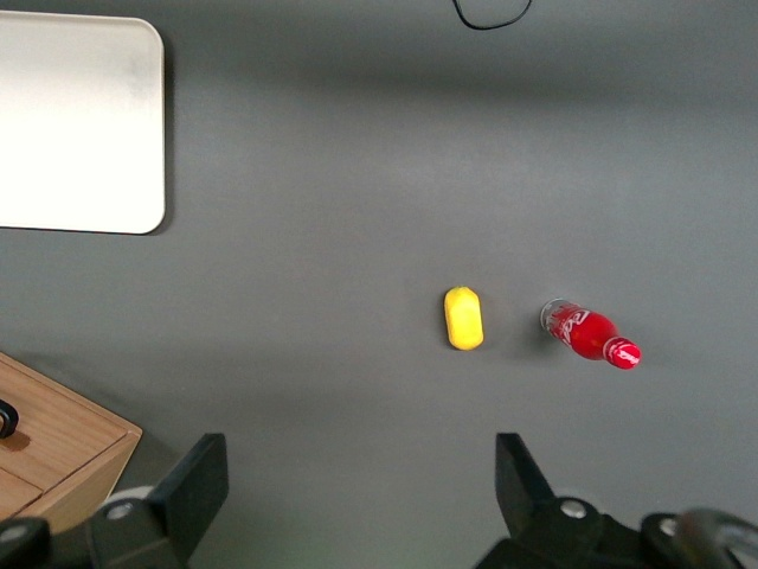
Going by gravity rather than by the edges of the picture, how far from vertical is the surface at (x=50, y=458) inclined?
~1 deg
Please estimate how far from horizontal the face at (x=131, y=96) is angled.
~1 deg
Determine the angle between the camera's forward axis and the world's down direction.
~7 deg
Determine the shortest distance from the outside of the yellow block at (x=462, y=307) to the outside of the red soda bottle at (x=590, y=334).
~8 cm
